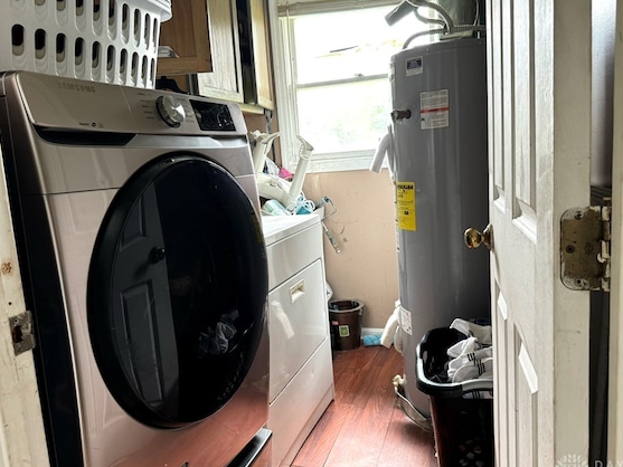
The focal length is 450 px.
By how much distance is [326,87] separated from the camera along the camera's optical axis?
2.68 m

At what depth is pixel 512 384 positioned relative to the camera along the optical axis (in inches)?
31.4

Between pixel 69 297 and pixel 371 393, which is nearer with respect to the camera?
pixel 69 297

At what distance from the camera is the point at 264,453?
4.09 ft

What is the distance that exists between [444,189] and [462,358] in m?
0.62

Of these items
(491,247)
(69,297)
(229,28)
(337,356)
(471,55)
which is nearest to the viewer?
(69,297)

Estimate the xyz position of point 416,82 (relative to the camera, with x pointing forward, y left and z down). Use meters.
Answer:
(1.59, -0.38, -0.54)

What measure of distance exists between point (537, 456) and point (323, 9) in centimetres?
256

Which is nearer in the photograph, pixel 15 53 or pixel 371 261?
pixel 15 53

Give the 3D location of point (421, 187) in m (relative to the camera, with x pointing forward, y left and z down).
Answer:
(1.68, -0.41, -0.18)

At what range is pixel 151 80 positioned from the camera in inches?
47.2

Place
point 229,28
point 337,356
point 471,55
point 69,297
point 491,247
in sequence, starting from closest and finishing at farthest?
point 69,297 < point 491,247 < point 471,55 < point 229,28 < point 337,356

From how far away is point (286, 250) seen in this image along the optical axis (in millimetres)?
1606

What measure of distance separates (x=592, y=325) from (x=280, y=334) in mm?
1118

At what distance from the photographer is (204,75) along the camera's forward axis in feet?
5.79

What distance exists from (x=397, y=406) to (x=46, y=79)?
5.98 feet

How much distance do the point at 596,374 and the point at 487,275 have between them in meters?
1.17

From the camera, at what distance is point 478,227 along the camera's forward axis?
162 cm

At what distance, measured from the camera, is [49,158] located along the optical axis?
2.30 feet

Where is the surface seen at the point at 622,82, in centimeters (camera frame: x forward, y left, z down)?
(40, -28, -14)

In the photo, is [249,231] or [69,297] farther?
[249,231]

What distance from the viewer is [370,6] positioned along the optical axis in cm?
250

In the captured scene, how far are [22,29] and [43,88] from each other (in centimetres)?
19
